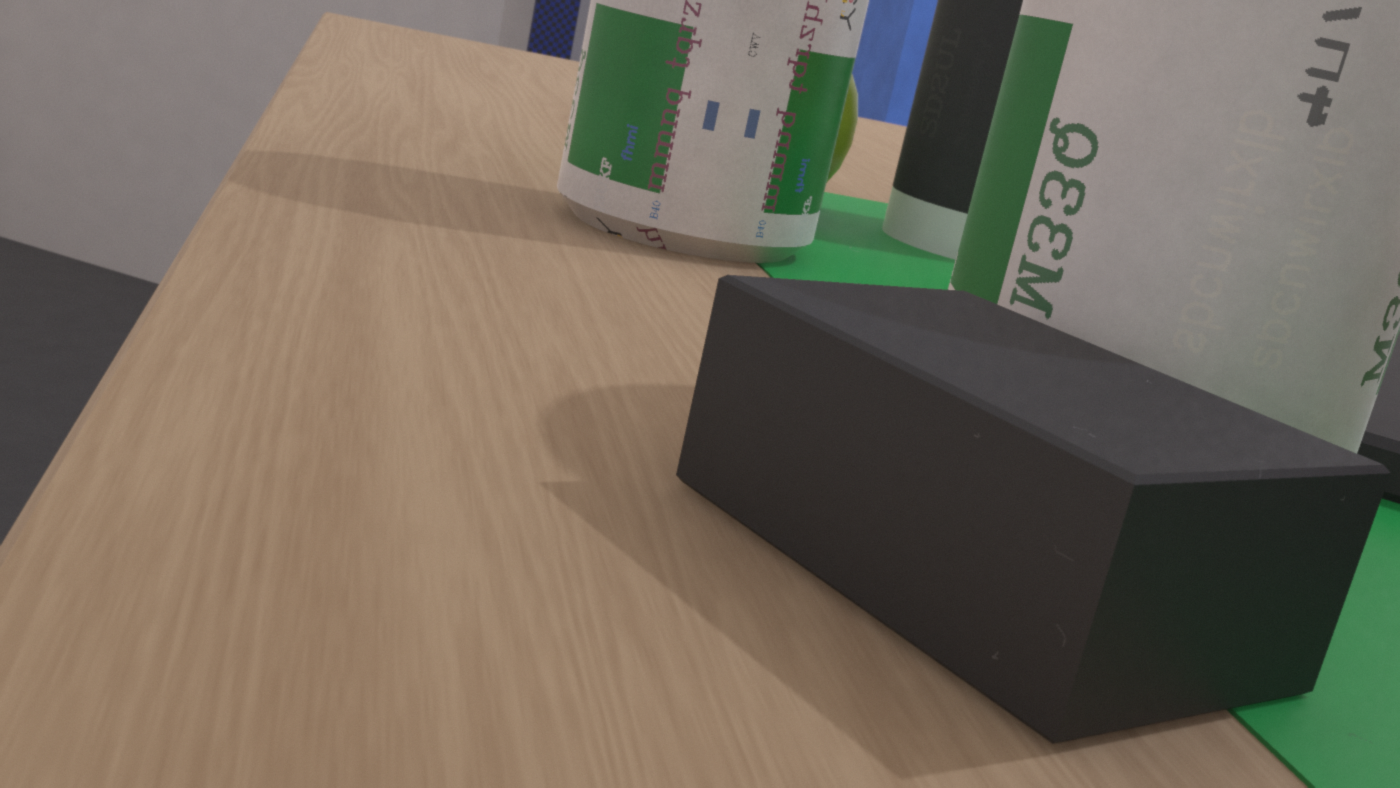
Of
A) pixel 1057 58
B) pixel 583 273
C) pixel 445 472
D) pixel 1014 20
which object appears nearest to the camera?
pixel 445 472

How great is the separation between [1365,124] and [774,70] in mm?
179

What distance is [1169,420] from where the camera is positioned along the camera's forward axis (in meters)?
0.177

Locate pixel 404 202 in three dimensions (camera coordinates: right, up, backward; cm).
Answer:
(-7.5, 4.9, -37.7)

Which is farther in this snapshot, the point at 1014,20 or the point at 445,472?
the point at 1014,20

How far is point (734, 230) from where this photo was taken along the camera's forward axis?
38.1cm

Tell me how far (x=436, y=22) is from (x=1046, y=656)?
3149mm

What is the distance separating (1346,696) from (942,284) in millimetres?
245

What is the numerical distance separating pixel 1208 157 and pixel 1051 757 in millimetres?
102

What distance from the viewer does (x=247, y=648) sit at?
0.144 m

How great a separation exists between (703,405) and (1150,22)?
0.287 feet

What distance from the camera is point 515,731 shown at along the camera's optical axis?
14.0cm

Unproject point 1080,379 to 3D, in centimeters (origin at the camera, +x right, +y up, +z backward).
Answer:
(4.9, 0.2, -18.9)

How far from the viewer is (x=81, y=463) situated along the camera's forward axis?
0.586 ft

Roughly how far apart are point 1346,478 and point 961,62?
1.028ft

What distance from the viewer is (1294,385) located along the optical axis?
226 millimetres

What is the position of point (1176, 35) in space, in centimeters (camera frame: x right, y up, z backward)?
(7.0, 5.3, -21.7)

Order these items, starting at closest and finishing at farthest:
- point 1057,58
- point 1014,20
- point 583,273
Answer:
1. point 1057,58
2. point 583,273
3. point 1014,20

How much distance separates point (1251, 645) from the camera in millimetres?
174

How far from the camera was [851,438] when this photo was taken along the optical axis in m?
0.184

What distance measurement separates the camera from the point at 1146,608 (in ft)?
0.521

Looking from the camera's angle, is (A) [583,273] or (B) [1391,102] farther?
(A) [583,273]
